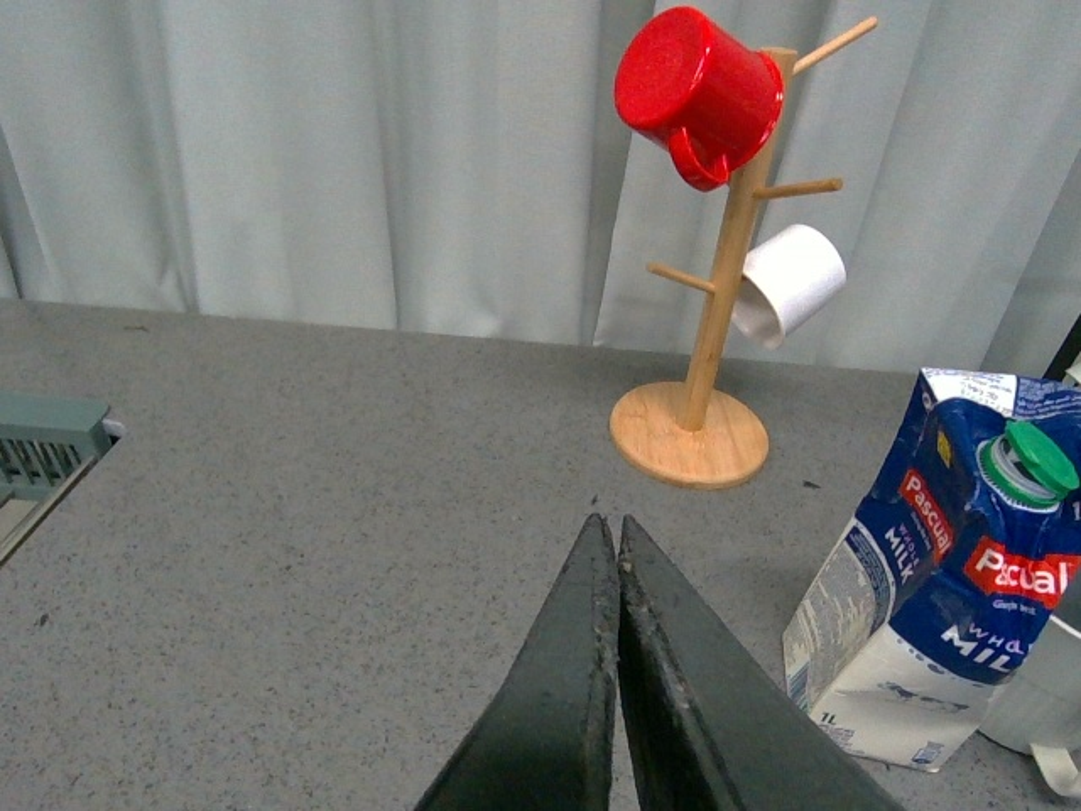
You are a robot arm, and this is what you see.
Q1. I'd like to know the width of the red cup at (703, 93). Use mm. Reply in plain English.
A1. The red cup at (703, 93) is roughly 66mm across.

